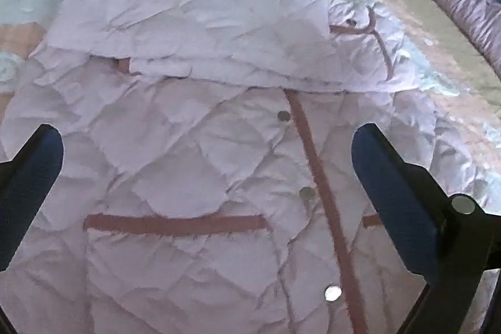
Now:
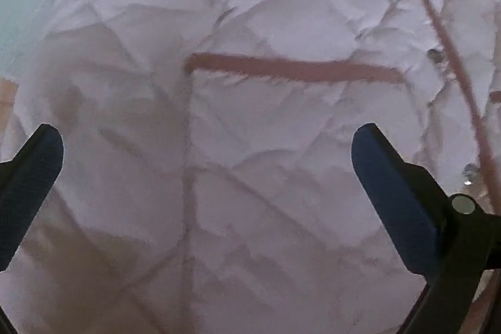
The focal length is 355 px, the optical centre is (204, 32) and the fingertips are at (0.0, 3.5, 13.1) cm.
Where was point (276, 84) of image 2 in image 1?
[149, 240]
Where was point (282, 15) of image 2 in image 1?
[162, 177]
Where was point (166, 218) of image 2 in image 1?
[73, 330]
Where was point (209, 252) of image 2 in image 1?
out of view
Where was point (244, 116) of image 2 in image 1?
[125, 264]
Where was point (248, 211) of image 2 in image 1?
[128, 327]
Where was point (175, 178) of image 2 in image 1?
[79, 304]
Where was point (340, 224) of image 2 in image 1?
out of view
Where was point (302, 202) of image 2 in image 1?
[168, 322]
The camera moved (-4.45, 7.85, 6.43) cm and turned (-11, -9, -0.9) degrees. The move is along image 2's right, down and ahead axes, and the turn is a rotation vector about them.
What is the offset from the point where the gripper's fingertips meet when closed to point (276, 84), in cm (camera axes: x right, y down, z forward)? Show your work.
Same point in image 1: (149, 240)
Lens distortion: too large to triangulate
Estimated depth ≈ 19.5 cm
Right of the camera = (x - centre x) · depth / focal length = (276 - 204) · 19.5 / 355 = 4.0 cm
Down from the camera = (y - centre y) · depth / focal length = (84 - 32) · 19.5 / 355 = 2.9 cm
From the fingertips = (right, down, depth) - fingertips = (4.0, 2.9, 19.5) - (0.0, 3.5, 13.1) = (4.0, -0.6, 6.4) cm
Is that point where the fingertips would close? no
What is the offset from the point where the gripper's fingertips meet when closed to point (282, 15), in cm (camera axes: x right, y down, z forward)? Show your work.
Same point in image 1: (162, 177)
Lens distortion: too large to triangulate
Estimated depth ≈ 23.7 cm
Right of the camera = (x - centre x) · depth / focal length = (282 - 204) · 23.7 / 355 = 5.2 cm
Down from the camera = (y - centre y) · depth / focal length = (15 - 32) · 23.7 / 355 = -1.1 cm
From the fingertips = (right, down, depth) - fingertips = (5.2, -1.1, 23.7) - (0.0, 3.5, 13.1) = (5.2, -4.6, 10.6) cm
Is that point where the fingertips would close? no
